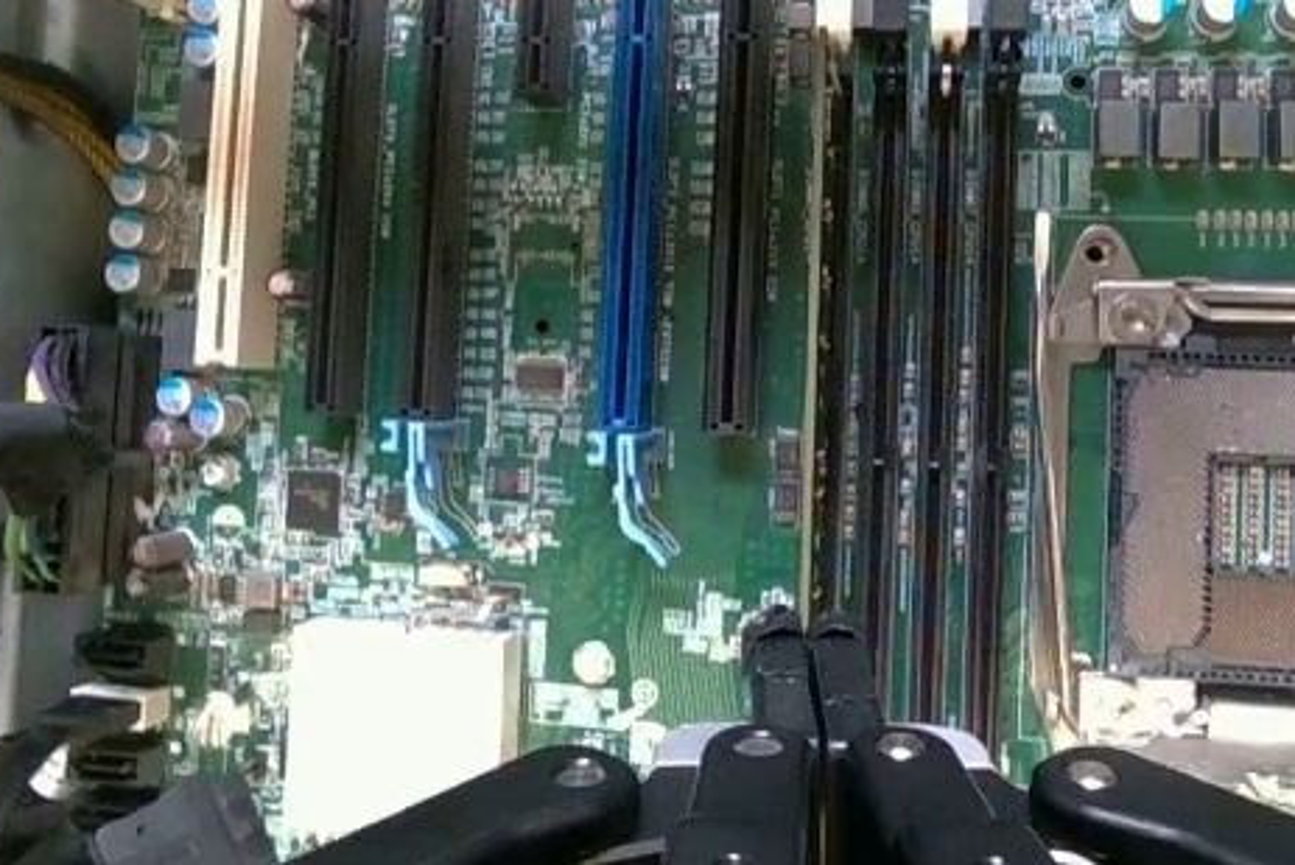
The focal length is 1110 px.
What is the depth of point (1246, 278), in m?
0.199
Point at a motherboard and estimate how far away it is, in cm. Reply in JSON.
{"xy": [664, 116], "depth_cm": 21.7}
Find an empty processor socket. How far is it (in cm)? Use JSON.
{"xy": [1268, 502], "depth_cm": 19.5}
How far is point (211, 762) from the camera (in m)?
0.226
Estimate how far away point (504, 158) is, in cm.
22.4
